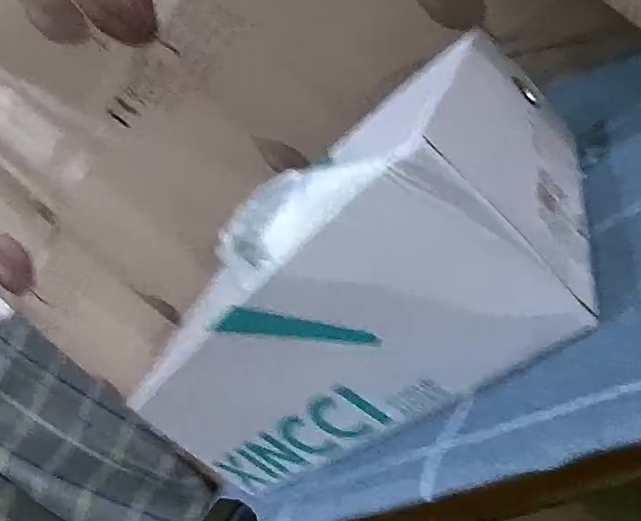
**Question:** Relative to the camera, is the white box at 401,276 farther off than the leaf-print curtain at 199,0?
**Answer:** No.

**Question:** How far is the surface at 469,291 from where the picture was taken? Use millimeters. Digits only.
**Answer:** 231

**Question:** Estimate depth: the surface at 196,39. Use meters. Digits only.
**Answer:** 0.592

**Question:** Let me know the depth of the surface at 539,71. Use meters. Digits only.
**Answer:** 0.497

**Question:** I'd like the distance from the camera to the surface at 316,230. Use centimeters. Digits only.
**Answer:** 23.8

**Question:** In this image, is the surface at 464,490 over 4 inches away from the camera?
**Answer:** Yes.

